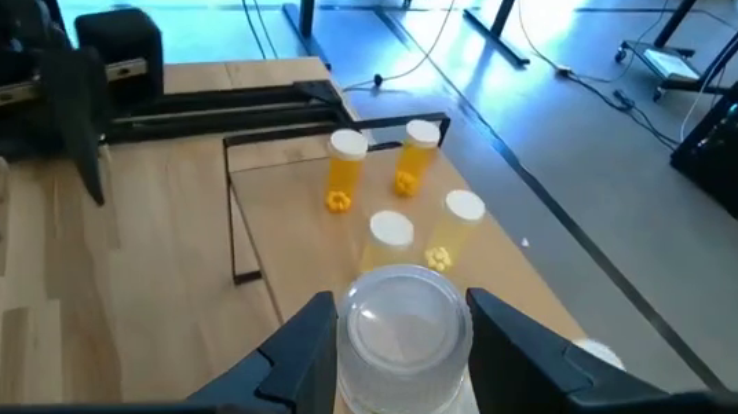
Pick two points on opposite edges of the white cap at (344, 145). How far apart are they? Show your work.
Physical size ≈ 2.7 cm
Edges: (329, 145), (368, 145)
Size in pixels = 368 − 329 = 39 px
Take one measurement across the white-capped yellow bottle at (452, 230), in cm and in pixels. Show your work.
Physical size ≈ 2.3 cm
Edges: (436, 224), (467, 237)
Size in pixels = √((467 − 436)² + (237 − 224)²) = 34 px
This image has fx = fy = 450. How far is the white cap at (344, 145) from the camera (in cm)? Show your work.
Depth = focal length × physical size ÷ size in pixels = 450 × 2.7 ÷ 39 = 31.2 cm
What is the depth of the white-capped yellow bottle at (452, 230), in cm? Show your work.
Depth = focal length × physical size ÷ size in pixels = 450 × 2.3 ÷ 34 = 30.4 cm
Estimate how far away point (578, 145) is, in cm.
236.9
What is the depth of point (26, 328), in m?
0.388
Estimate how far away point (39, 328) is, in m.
0.390
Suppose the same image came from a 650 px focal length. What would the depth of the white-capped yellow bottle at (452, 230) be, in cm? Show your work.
Depth = focal length × physical size ÷ size in pixels = 650 × 2.3 ÷ 34 = 44.0 cm
